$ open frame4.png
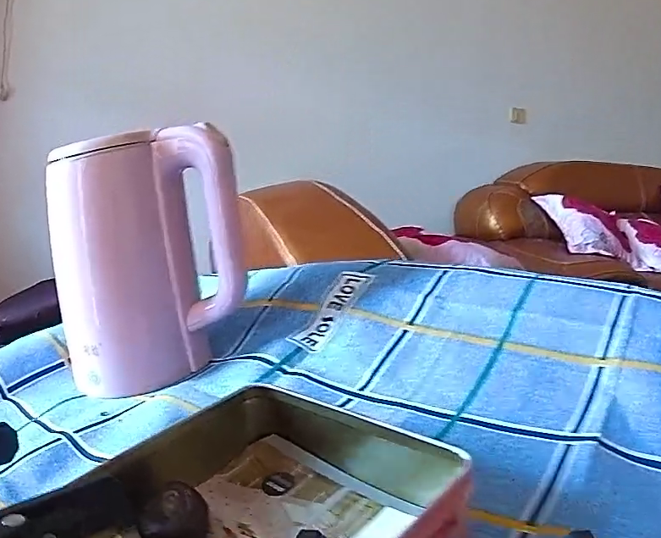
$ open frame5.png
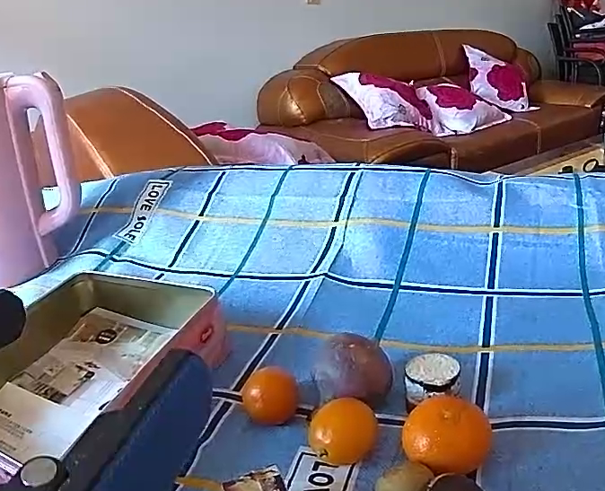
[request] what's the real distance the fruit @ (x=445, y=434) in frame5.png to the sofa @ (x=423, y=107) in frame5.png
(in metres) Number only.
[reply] 2.43
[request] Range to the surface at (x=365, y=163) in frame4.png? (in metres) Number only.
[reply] 2.46
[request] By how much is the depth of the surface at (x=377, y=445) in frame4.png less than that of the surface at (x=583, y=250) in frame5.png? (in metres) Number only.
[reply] 0.19
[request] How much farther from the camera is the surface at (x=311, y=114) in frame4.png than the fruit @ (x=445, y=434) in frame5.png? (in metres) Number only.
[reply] 2.10
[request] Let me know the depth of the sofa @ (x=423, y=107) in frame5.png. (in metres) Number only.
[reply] 2.51
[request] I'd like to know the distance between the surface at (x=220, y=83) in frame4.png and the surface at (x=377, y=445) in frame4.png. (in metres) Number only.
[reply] 2.24
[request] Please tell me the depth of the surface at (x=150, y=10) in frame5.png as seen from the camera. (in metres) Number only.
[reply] 2.36
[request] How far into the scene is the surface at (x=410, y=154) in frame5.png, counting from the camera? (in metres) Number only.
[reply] 2.22
